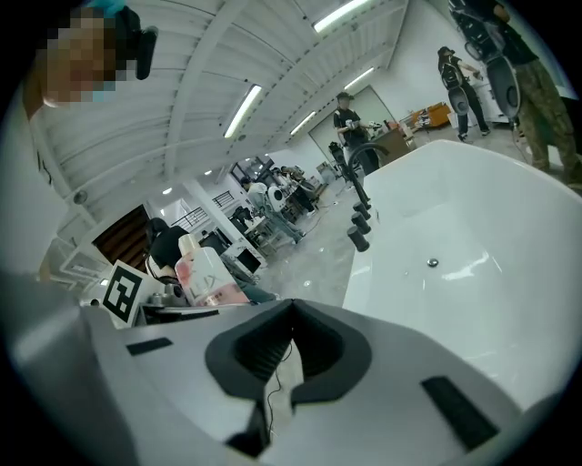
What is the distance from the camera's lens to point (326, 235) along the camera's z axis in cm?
218.6

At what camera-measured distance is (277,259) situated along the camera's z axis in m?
2.707

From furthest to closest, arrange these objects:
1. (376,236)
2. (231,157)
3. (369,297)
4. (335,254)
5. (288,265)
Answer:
(231,157)
(288,265)
(335,254)
(376,236)
(369,297)

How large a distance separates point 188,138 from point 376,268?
3.381 metres

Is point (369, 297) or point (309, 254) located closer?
point (369, 297)

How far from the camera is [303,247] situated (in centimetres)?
239.7

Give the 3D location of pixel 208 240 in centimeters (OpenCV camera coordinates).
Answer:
(-184.0, 18.2, 272.3)

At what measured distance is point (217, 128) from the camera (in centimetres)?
232.6

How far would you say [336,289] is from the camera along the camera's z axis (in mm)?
1149

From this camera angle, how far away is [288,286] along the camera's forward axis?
5.558 ft

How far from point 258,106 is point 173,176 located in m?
2.521

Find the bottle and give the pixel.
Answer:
(207, 274)

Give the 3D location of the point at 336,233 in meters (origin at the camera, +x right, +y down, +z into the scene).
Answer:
(0.655, 0.015, 1.985)

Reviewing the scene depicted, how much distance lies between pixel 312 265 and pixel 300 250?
0.629m

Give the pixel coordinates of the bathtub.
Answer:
[473, 274]

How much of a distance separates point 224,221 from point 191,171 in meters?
1.492

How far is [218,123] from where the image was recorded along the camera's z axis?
2203mm

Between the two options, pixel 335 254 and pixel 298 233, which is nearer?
pixel 335 254

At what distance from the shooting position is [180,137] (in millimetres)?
1790
